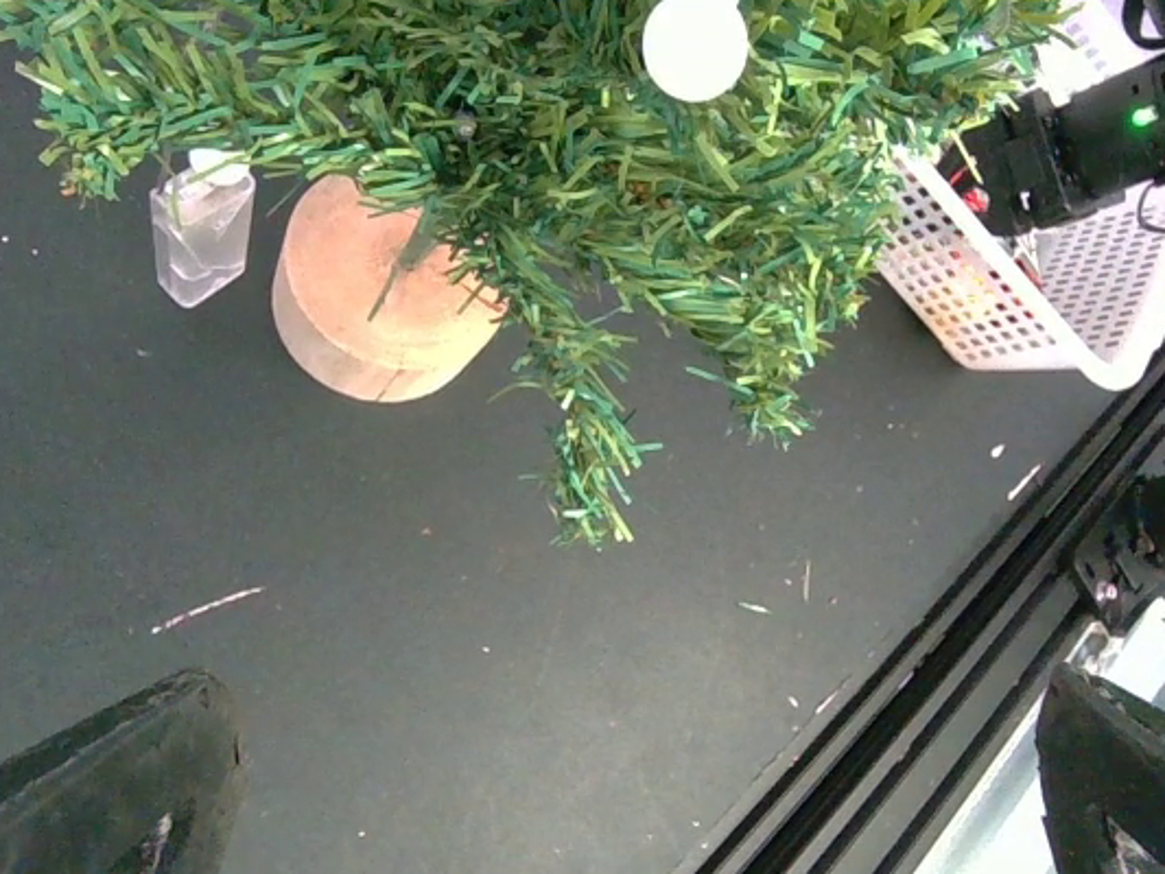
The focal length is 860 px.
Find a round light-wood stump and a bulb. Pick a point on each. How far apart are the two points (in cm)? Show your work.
Round light-wood stump: at (396, 357), depth: about 34.8 cm
Bulb: at (696, 29), depth: about 12.4 cm
Gap across the image: about 11.1 cm
Depth gap = 34.8 - 12.4 = 22.4 cm
Total distance = sqrt(gap across the image^2 + depth gap^2) = sqrt(11.1^2 + 22.4^2) = 25.0 cm
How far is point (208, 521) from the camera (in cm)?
34.1
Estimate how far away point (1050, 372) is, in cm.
62.1
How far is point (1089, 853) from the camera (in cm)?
8.4
